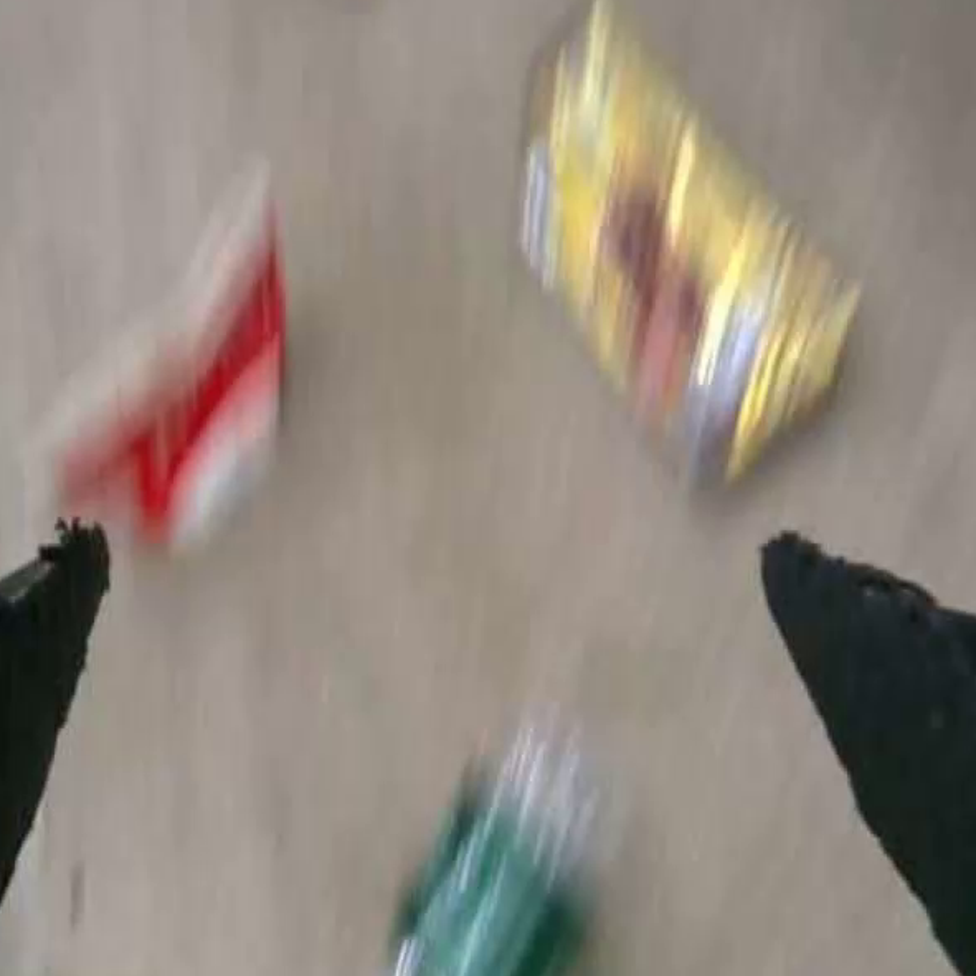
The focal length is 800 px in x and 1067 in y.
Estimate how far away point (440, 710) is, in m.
0.355
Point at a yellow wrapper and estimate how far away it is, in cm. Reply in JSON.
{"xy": [677, 311], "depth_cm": 35.5}
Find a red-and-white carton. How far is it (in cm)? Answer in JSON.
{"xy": [182, 398], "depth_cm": 44.3}
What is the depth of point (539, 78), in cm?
42.5
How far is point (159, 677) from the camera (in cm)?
41.7
